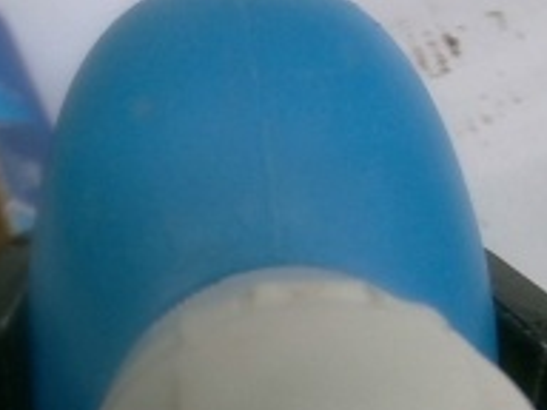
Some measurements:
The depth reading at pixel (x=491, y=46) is four hundred thirty-four millimetres.
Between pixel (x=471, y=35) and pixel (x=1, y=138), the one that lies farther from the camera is pixel (x=471, y=35).
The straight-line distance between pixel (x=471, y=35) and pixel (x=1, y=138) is three hundred eight millimetres.
